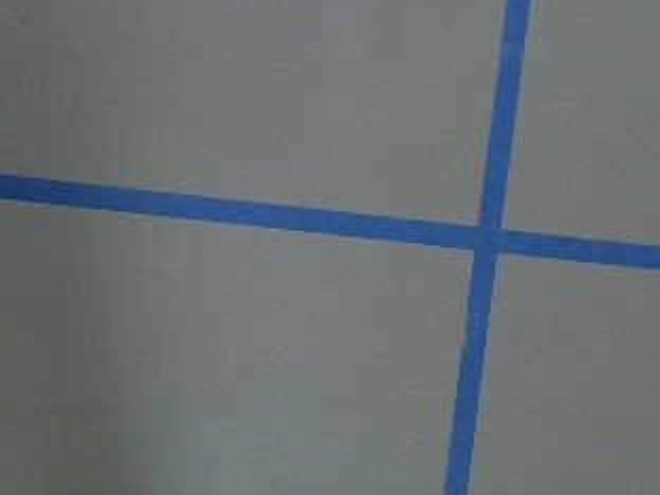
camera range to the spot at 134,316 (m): 0.401
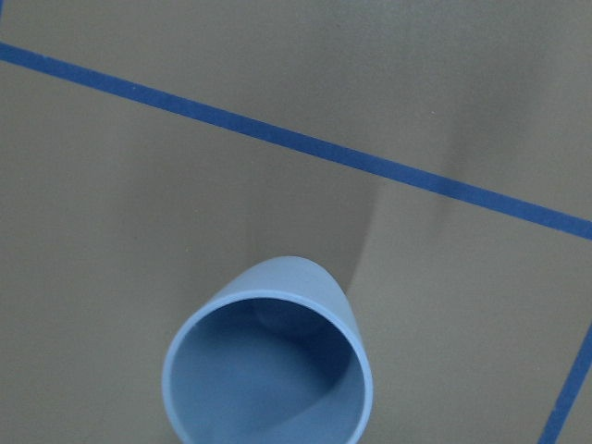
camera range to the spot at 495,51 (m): 0.236
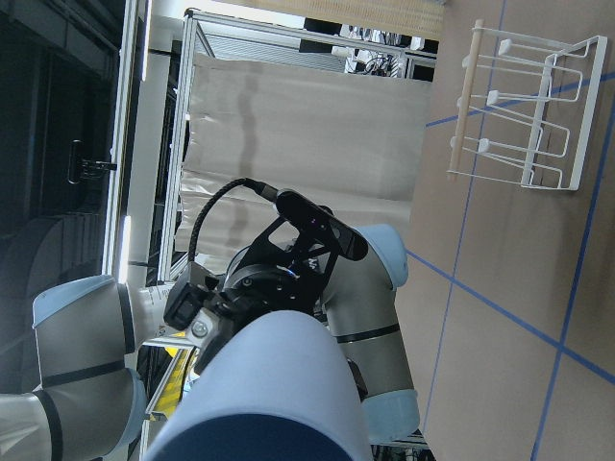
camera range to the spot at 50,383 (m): 0.493
